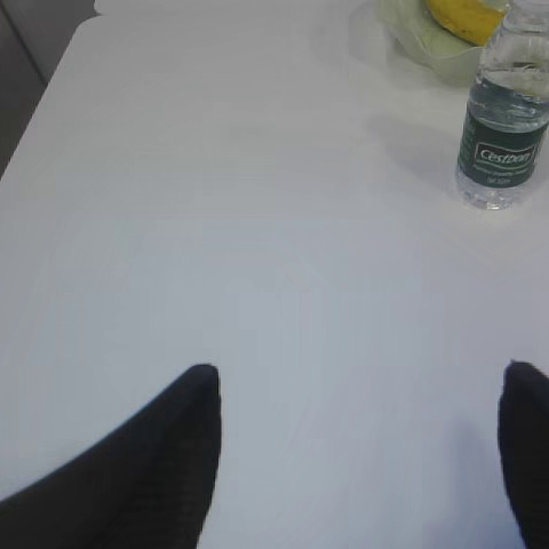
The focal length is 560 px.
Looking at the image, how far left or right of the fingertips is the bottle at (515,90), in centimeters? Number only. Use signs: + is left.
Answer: -10.3
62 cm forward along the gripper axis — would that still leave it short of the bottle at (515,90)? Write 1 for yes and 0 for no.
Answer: 0
